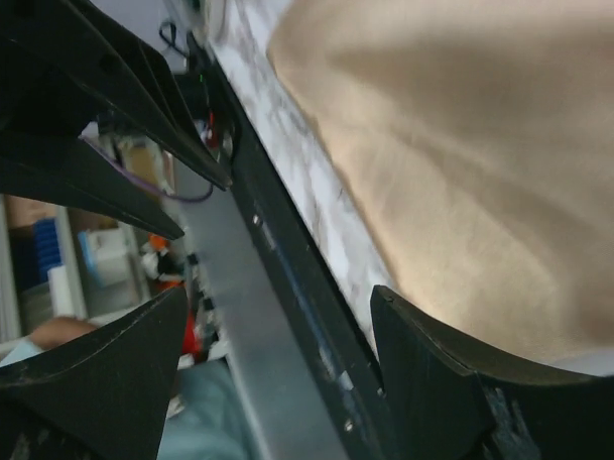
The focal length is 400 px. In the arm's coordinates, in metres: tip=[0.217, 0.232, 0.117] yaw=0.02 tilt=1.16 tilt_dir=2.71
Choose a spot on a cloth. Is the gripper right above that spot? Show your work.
Cloth: at (460, 113)
Where the gripper would land: (473, 239)
Error right in the picture ≈ -0.018 m
Error up in the picture ≈ 0.056 m
Picture right, in the arm's axes = (cos(yaw), sin(yaw)) = (cos(0.02), sin(0.02)) = (1.000, 0.020)
Picture up, in the arm's axes = (-sin(yaw), cos(yaw)) = (-0.020, 1.000)
Move = error right * picture right + error up * picture up = -0.018 * (1.000, 0.020) + 0.056 * (-0.020, 1.000) = (-0.019, 0.056) m
Goal = tip + move = (0.217, 0.232) + (-0.019, 0.056) = (0.198, 0.288) m
Distance to move = sqrt((-0.019)^2 + 0.056^2) = 0.059 m
Lined up (within 0.02 m)? 0.059 >= 0.02, so no
